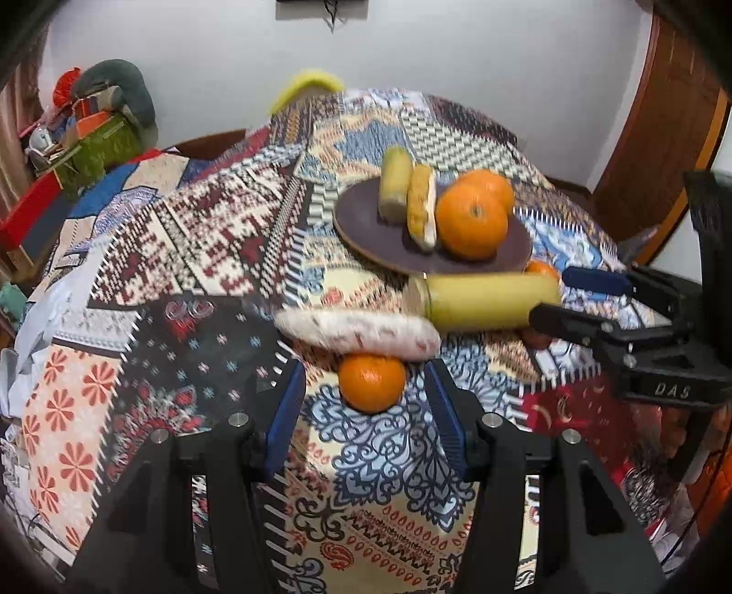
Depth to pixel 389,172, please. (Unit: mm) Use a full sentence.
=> The distance between the lens and pixel 389,172 is 267 millimeters.
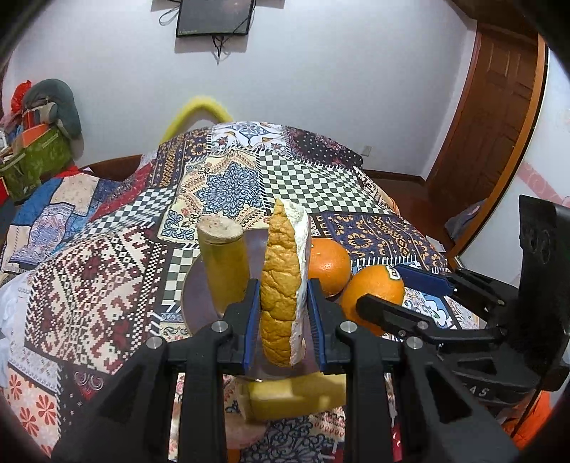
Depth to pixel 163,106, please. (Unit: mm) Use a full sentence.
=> The distance between the lens and pixel 163,106 is 1004 millimeters.
